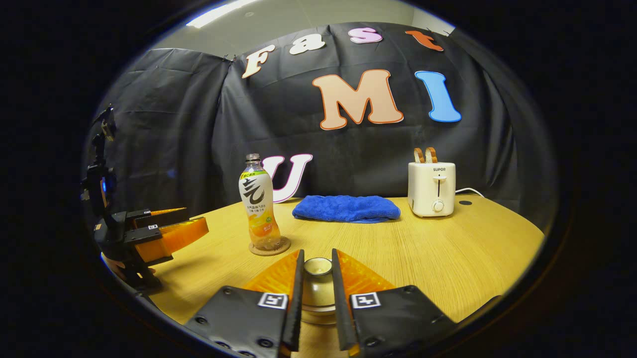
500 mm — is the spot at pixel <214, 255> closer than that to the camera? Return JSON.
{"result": true}
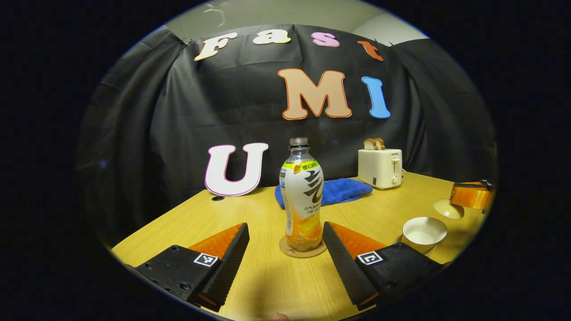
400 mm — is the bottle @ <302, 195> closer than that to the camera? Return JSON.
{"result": true}
